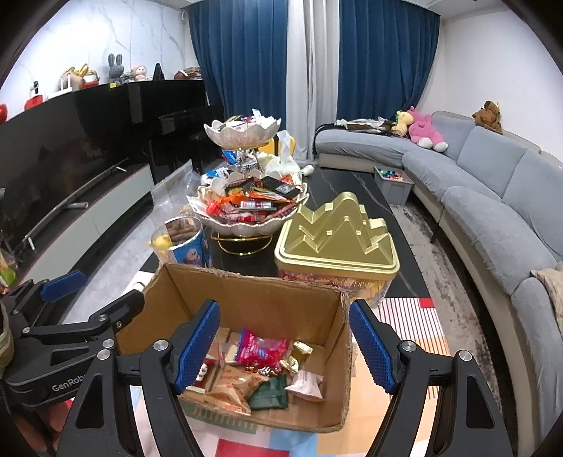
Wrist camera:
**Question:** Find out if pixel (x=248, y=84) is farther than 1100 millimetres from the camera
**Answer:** yes

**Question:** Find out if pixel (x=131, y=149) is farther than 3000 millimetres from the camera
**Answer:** no

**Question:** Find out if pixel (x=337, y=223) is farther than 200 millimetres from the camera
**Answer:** yes

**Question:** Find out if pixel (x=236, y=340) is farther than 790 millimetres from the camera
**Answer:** no

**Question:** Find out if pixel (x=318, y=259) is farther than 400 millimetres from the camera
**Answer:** no

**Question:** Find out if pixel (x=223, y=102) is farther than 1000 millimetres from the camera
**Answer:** yes

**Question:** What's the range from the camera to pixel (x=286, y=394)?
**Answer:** Pixel (x=286, y=394) sits about 239 millimetres away.

